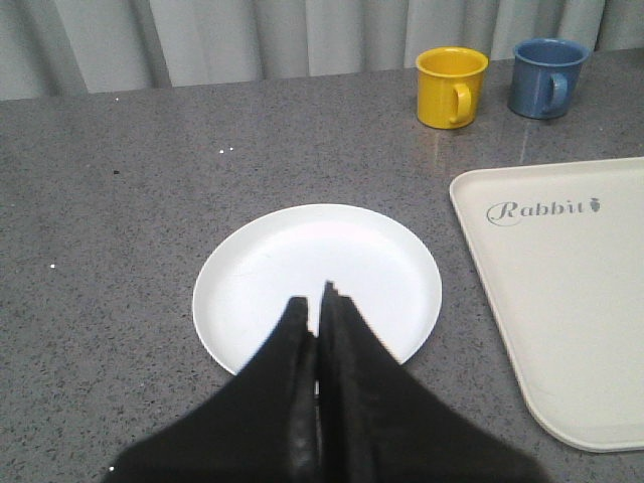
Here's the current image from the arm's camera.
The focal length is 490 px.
closest between point column 287, row 331 and point column 96, row 151: point column 287, row 331
depth at point column 9, row 54: 66 cm
distance camera to point column 314, row 299: 38 cm
larger camera distance point column 101, row 361 or point column 138, row 190: point column 138, row 190
point column 51, row 413 depth from viewpoint: 33 cm
